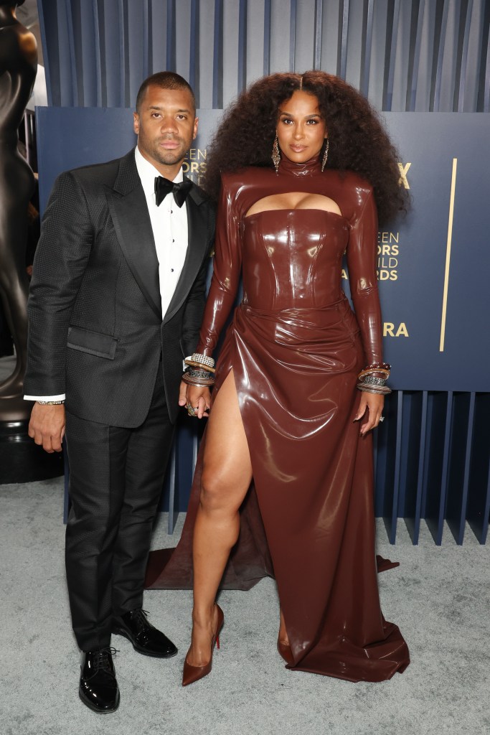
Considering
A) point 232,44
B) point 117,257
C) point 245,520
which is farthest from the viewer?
point 232,44

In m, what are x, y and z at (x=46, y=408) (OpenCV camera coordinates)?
(-0.64, 0.13, 2.17)

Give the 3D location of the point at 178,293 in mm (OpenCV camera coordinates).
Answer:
(-223, -248, 2285)

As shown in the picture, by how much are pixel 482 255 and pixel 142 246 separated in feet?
5.89

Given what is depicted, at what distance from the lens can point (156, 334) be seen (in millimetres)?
2258

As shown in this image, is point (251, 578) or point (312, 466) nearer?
point (312, 466)

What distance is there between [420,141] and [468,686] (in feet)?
7.43

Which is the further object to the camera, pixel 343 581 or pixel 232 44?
pixel 232 44

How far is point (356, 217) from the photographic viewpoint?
2354 millimetres

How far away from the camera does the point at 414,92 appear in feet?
10.7

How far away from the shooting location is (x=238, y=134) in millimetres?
2516

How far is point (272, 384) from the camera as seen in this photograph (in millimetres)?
2312

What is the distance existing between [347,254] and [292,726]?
1.59 metres

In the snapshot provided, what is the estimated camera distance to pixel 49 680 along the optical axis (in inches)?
93.0

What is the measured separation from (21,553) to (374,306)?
2.05m

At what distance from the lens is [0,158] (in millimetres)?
3820

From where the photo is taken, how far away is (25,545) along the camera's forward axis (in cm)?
330

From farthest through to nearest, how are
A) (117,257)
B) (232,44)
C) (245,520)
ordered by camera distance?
(232,44) → (245,520) → (117,257)

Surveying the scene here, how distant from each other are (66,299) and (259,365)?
0.67 meters

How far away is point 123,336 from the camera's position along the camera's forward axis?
2195mm

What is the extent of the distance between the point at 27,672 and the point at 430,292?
235 centimetres

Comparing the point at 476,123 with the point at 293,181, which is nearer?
the point at 293,181

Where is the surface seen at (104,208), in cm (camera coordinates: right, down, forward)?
(-44, -49, 210)
